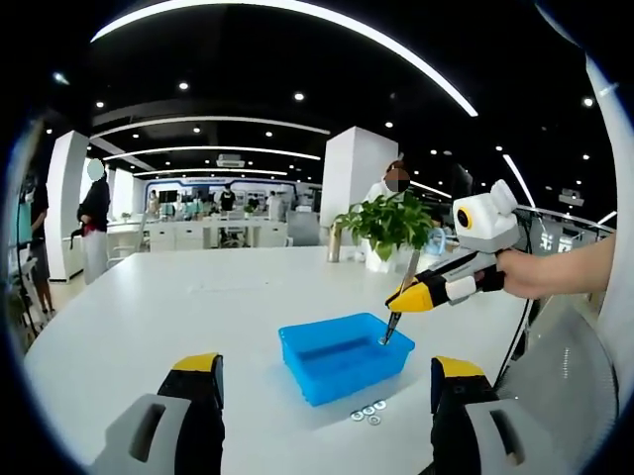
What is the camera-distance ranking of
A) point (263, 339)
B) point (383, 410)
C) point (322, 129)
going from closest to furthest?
point (383, 410) → point (263, 339) → point (322, 129)

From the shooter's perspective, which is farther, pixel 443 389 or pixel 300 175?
pixel 300 175

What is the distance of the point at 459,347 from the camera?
0.330m

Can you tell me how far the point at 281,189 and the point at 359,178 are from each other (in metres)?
2.547

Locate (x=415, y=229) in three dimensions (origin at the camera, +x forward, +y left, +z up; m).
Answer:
(0.695, -0.304, 0.102)

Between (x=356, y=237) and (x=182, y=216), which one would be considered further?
(x=182, y=216)

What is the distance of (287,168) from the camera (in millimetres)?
4776

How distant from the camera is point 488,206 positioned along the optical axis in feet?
0.583

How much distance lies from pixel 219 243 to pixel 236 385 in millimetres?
4093

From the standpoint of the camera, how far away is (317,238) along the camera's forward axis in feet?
9.130

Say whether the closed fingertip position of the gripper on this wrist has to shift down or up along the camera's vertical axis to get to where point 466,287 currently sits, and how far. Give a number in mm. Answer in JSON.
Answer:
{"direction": "up", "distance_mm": 28}

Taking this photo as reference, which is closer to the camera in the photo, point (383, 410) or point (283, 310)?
point (383, 410)

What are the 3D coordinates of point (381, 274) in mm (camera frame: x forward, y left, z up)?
(804, -204, -67)

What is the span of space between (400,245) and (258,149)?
4530 mm

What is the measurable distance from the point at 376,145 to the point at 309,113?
1195 millimetres

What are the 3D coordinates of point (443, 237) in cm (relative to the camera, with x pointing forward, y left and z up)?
(73.2, -44.3, 8.1)

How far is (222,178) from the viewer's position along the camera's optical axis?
14.687 feet

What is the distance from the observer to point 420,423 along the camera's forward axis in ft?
0.582

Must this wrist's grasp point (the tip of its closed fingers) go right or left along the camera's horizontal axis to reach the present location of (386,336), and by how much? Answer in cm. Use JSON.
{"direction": "right", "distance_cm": 6.6}

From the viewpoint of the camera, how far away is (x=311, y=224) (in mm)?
2760

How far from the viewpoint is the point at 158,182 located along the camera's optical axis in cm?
396.8

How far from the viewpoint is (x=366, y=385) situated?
0.799 feet

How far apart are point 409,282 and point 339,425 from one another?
0.188 metres

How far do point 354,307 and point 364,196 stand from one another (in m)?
2.824

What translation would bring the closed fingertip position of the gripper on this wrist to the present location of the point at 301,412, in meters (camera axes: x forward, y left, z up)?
(0.084, 0.038, -0.127)

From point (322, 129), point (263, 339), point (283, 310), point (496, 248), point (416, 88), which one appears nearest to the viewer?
point (496, 248)

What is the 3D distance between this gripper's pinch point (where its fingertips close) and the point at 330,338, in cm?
22.8
